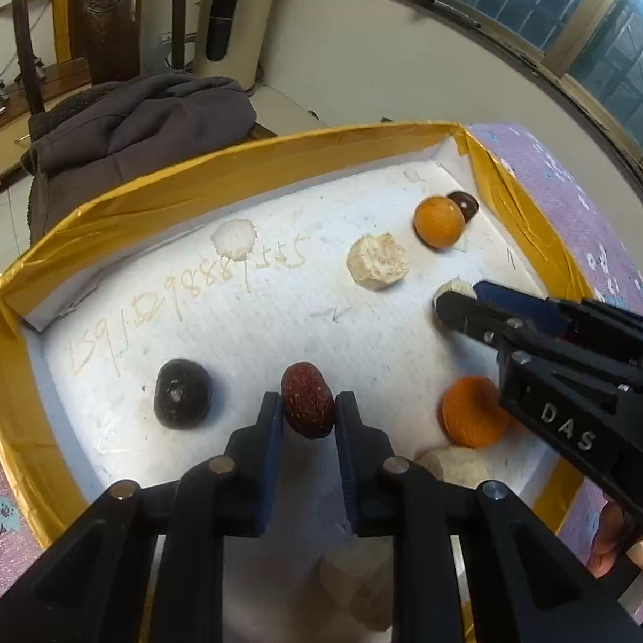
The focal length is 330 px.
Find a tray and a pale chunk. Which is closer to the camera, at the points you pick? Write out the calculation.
Tray: pixel (61, 226), depth ≈ 8.8 cm
Pale chunk: pixel (377, 267), depth ≈ 15.5 cm
Compare the depths: 8.8 < 15.5
Answer: tray
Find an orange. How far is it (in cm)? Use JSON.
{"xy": [439, 222], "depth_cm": 17.3}
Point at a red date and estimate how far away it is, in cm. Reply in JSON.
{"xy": [307, 399], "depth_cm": 11.7}
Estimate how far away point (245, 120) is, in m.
0.59
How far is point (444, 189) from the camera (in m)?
0.22
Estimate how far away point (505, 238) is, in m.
0.22
